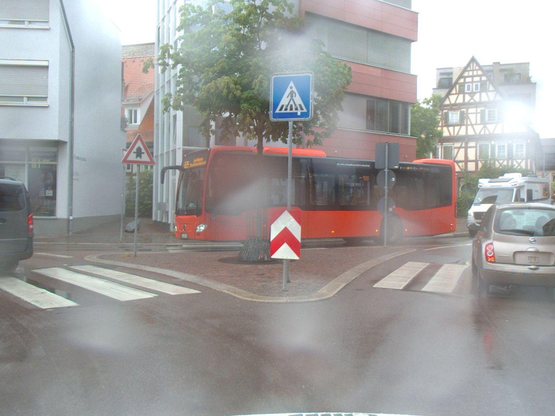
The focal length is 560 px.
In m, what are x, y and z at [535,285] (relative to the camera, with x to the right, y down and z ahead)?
(3.94, 1.14, 8.46)

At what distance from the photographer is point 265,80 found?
11.5 m

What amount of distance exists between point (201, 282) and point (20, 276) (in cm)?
380

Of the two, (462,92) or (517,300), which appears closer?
(517,300)

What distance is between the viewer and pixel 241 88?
11.8 m

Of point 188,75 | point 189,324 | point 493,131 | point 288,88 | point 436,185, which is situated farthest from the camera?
point 493,131

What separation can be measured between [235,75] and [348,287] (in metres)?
5.80

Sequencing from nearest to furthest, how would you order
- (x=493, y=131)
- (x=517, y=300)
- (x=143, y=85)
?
(x=517, y=300) → (x=143, y=85) → (x=493, y=131)

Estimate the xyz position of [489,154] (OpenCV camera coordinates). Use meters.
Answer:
(18.44, -4.42, 48.35)

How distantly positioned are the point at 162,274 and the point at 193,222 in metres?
5.55

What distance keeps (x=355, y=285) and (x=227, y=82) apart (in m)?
4.72

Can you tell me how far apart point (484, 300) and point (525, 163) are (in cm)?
4226

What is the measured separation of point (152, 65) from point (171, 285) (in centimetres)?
500

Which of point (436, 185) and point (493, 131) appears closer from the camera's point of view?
point (436, 185)

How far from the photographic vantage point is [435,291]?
9.26 m

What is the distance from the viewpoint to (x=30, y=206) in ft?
36.2

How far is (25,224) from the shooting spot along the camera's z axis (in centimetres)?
1116

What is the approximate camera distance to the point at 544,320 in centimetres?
785

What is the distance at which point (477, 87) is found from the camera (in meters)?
50.9

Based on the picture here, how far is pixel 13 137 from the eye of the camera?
21064 millimetres

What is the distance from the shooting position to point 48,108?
69.1 ft

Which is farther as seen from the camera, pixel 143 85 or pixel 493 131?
pixel 493 131

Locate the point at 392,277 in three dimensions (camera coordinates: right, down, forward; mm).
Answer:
(2236, 1292, 10904)
